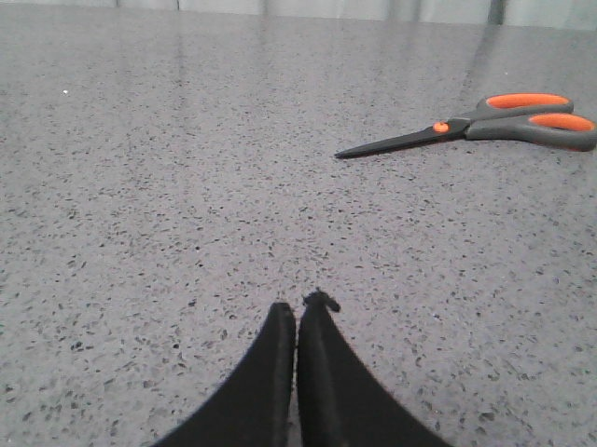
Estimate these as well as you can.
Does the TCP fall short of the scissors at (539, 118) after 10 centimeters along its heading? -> yes
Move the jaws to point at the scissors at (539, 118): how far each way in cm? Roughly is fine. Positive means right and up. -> (17, 2)
